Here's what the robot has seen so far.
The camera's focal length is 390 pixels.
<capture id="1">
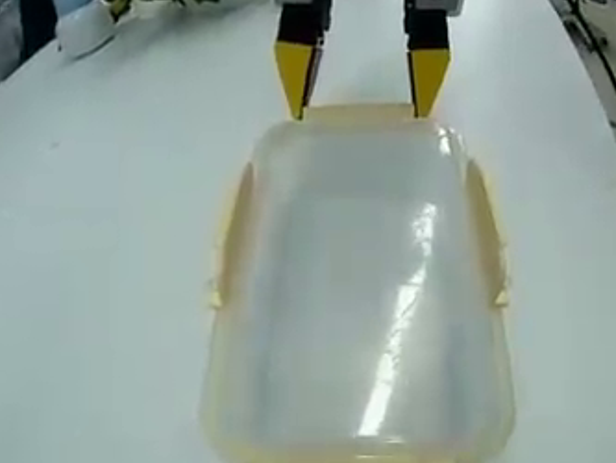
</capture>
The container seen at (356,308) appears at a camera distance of 7.8 inches.
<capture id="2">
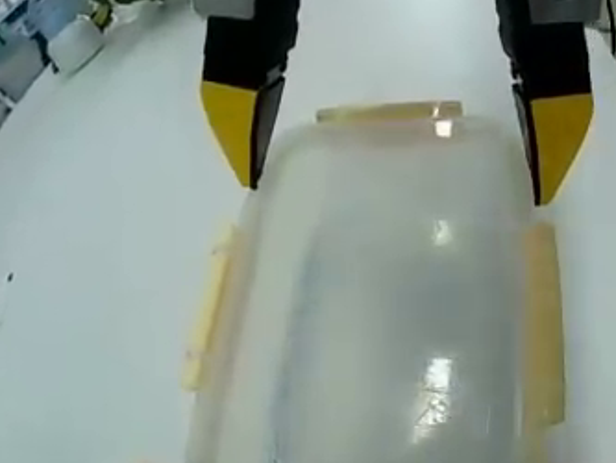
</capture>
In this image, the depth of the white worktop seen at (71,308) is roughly 11.1 inches.
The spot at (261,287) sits 7.6 inches from the camera.
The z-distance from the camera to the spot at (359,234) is 7.4 inches.
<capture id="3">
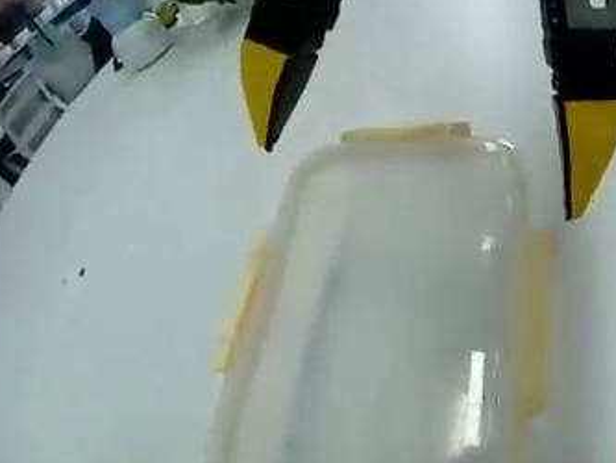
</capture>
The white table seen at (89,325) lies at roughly 12.7 inches from the camera.
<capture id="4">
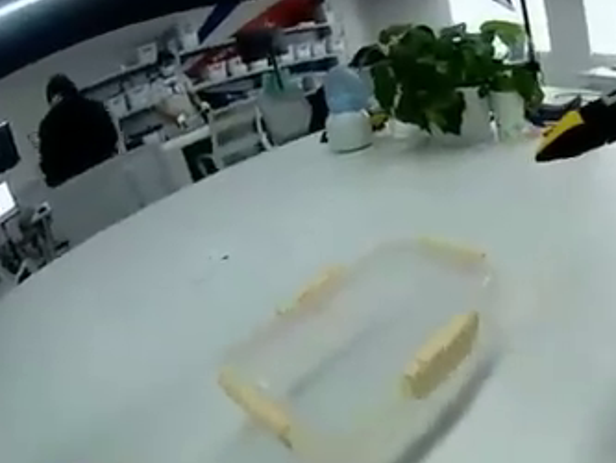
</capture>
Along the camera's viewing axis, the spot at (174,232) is 29.8 inches out.
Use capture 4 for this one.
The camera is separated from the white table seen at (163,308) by 18.7 inches.
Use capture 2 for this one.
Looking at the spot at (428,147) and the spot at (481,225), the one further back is the spot at (428,147).
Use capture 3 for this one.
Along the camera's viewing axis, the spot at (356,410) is 7.2 inches out.
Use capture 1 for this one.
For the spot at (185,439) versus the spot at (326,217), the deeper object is the spot at (326,217).
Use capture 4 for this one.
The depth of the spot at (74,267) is 31.8 inches.
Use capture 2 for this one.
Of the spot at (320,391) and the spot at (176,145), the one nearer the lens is the spot at (320,391).
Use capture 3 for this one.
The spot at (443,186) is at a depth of 9.5 inches.
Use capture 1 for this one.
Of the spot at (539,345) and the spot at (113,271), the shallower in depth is the spot at (539,345).
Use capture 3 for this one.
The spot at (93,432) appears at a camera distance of 9.9 inches.
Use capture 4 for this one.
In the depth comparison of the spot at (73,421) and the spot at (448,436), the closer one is the spot at (448,436).
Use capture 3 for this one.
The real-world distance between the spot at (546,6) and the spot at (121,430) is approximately 13.1 inches.
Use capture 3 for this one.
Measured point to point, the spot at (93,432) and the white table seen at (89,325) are 4.1 inches apart.
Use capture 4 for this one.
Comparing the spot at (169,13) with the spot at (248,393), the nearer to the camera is the spot at (248,393).
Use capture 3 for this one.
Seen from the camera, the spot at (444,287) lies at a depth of 7.9 inches.
